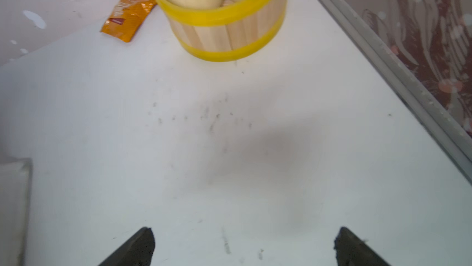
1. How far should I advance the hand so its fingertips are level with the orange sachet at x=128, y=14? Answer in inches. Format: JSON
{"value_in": 10.5}
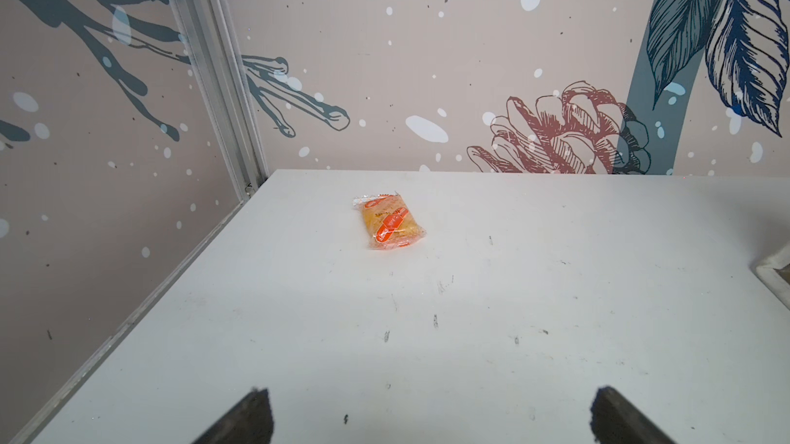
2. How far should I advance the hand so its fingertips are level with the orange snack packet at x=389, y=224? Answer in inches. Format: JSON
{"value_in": 9.3}
